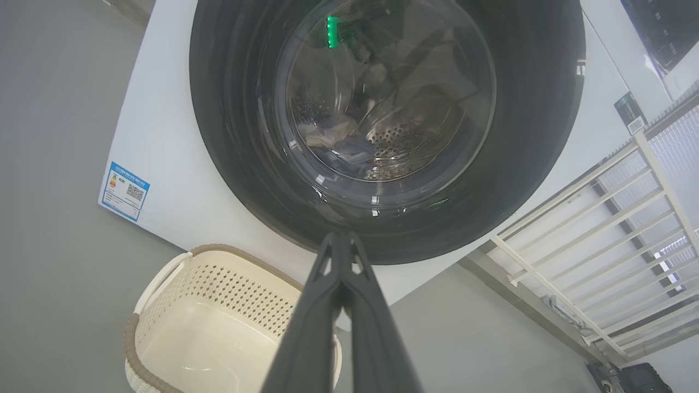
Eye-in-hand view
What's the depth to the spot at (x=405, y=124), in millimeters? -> Approximately 399 millimeters.
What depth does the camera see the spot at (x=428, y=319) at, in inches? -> I'd estimate 33.9 inches.
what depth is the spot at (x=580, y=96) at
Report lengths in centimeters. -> 29.1 centimeters or so.
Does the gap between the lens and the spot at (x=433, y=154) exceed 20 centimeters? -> Yes.
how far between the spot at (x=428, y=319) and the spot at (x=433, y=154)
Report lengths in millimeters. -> Around 676 millimeters, point to point.
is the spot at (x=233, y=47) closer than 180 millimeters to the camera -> No.
